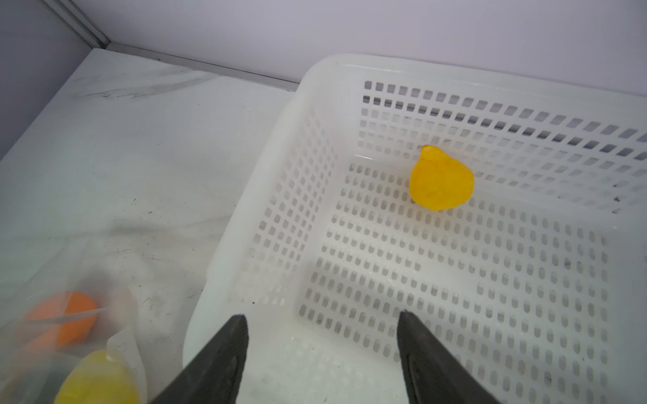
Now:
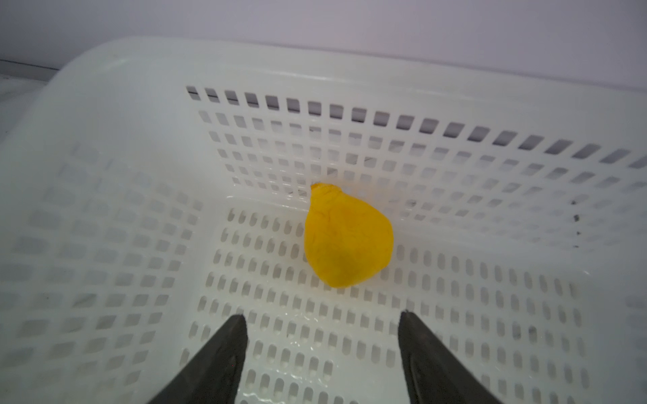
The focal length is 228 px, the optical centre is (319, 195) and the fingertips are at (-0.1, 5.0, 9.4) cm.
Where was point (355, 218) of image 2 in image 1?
[452, 166]
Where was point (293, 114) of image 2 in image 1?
[424, 100]
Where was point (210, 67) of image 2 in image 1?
[387, 71]
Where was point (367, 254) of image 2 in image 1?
[457, 189]
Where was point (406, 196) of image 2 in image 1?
[485, 159]
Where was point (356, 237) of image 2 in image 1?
[451, 177]
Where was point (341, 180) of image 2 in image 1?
[440, 145]
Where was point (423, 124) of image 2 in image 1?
[507, 109]
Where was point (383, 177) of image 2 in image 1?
[471, 144]
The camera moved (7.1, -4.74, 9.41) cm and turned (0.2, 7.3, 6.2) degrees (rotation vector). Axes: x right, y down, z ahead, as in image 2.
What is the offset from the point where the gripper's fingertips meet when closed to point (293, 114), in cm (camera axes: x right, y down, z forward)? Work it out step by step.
Match in image 1: (424, 100)
Lens distortion: small
Without the rotation = (424, 100) rotated by (-0.2, -7.3, -6.2) degrees = (380, 96)
Shift in x = 380 − 293 = 87 px
Pixels from centre = 380 − 319 = 61 px
Depth = (focal length × move right − pixels from centre × move ahead) / shift = (228 × 7.1 − 61 × 9.41) / 87 = (1618.8 − 574.01) / 87 = 1044.79 / 87 = 12.0 cm
Right of the camera ≈ -1.4 cm
Down from the camera ≈ -4.0 cm
Offset = (right, down, depth) − fingertips = (-1.4, -4.0, 12.0) − (-0.1, 5.0, 9.4) = (-1.3, -9.0, 2.6) cm
Between the fingers? no
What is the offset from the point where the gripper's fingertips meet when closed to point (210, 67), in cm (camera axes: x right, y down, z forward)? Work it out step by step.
Match in image 1: (387, 71)
Lens distortion: small
Without the rotation = (387, 71) rotated by (-0.2, -7.3, -6.2) degrees = (343, 70)
Shift in x = 343 − 210 = 133 px
Pixels from centre = 343 − 319 = 24 px
Depth = (focal length × move right − pixels from centre × move ahead) / shift = (228 × 7.1 − 24 × 9.41) / 133 = (1618.8 − 225.84) / 133 = 1392.96 / 133 = 10.5 cm
Right of the camera ≈ -5.0 cm
Down from the camera ≈ -5.5 cm
Offset = (right, down, depth) − fingertips = (-5.0, -5.5, 10.5) − (-0.1, 5.0, 9.4) = (-4.9, -10.5, 1.1) cm
Between the fingers? no
